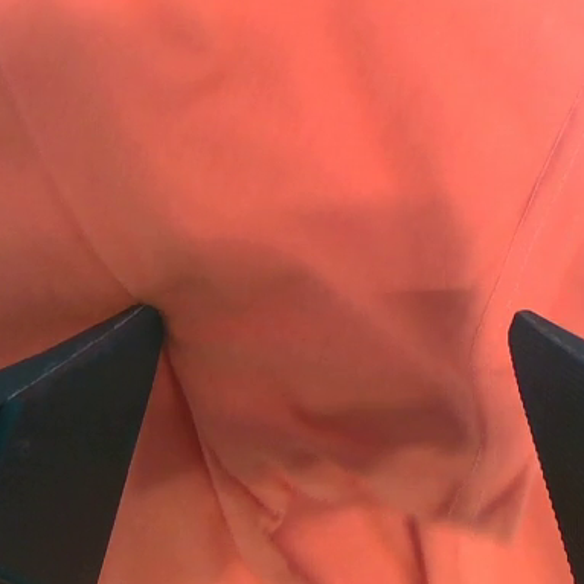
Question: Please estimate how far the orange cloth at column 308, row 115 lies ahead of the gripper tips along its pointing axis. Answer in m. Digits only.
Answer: 0.038

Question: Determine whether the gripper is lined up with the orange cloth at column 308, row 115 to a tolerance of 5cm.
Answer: Yes.

